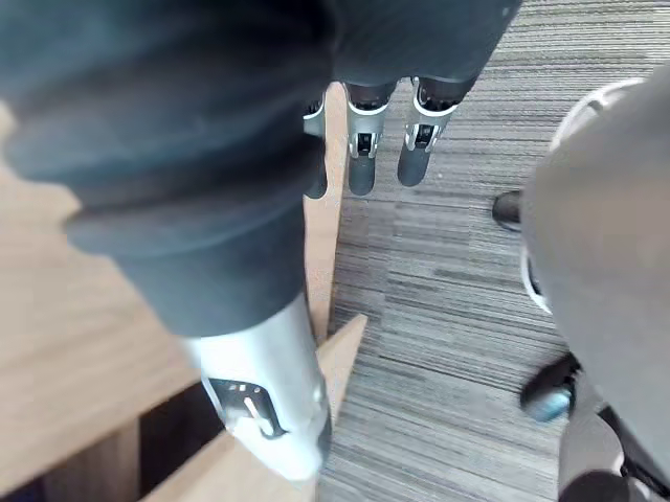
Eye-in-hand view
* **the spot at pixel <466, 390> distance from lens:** 614 millimeters.
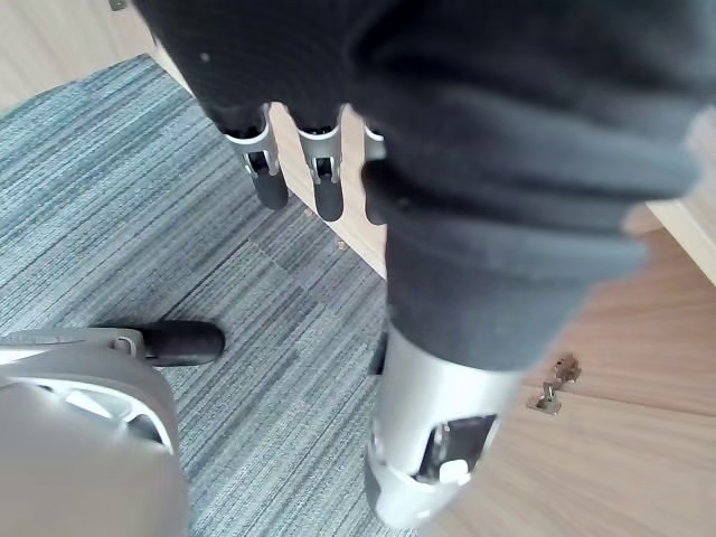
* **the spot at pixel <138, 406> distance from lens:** 234 millimeters.
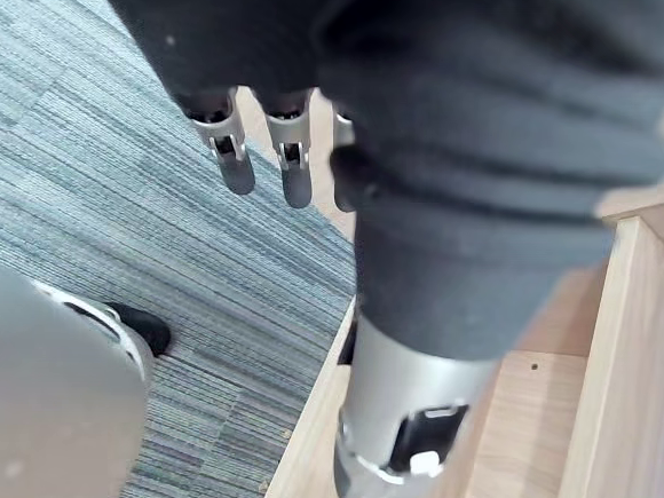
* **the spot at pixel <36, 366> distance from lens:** 127 millimeters.
